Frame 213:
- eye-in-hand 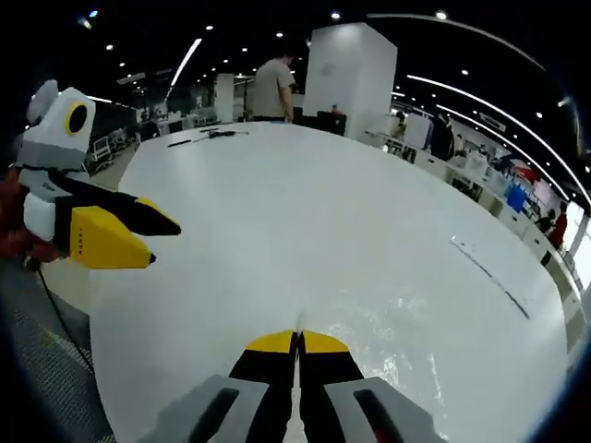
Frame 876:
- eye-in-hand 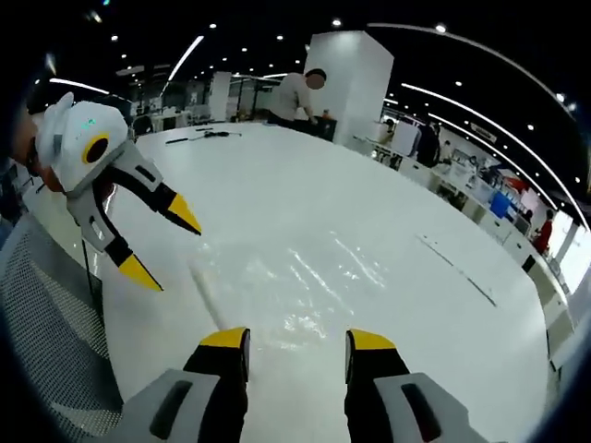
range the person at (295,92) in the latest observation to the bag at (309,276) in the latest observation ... 199.6 centimeters.
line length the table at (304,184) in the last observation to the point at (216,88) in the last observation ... 526.2 centimeters.
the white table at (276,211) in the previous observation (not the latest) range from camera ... 31.3 centimeters.
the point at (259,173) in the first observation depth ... 44.0 centimeters.
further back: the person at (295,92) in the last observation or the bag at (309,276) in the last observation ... The person.
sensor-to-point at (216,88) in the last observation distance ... 368.2 centimeters.
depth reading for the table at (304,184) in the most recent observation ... 49.2 centimeters.
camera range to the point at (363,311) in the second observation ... 21.8 centimeters.
